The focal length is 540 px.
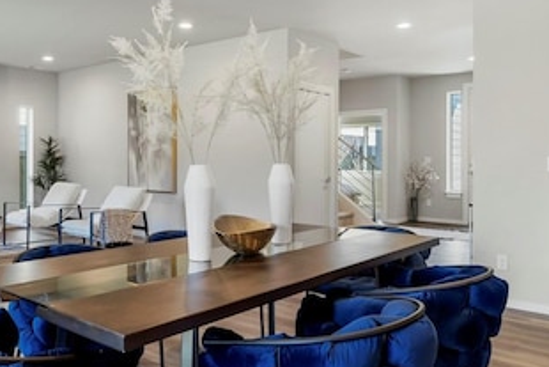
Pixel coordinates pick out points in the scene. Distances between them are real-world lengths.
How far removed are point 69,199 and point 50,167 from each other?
1970mm

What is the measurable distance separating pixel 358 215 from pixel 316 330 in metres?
6.89

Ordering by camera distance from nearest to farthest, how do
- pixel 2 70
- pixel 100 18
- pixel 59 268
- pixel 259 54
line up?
1. pixel 59 268
2. pixel 259 54
3. pixel 100 18
4. pixel 2 70

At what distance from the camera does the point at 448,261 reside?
623 cm

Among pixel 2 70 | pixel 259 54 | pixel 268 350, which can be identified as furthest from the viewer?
pixel 2 70

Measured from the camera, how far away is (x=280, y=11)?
543cm

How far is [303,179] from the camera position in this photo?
255 inches

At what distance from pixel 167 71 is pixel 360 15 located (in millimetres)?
4122

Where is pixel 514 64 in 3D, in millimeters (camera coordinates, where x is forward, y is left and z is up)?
(4311, -1784, 910)

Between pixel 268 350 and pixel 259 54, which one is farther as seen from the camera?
pixel 259 54

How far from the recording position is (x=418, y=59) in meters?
8.28

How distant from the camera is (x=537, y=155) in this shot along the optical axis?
427 cm

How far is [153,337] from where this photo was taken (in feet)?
4.12

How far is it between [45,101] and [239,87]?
760cm

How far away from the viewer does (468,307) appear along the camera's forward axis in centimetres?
207

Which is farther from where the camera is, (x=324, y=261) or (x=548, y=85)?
(x=548, y=85)

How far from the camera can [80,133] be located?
28.4ft

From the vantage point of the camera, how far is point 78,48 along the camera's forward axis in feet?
23.3

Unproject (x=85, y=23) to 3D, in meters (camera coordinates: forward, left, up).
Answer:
(5.79, 2.16, 1.82)

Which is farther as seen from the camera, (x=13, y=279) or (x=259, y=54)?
(x=259, y=54)

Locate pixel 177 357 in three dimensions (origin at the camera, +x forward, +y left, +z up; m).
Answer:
(3.10, 0.58, -1.00)

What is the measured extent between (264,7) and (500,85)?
89.2 inches

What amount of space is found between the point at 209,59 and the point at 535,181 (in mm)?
4023
